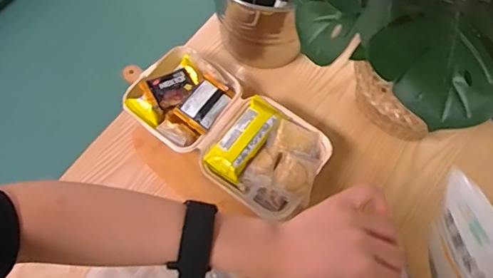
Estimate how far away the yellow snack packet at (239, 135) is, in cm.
65.0
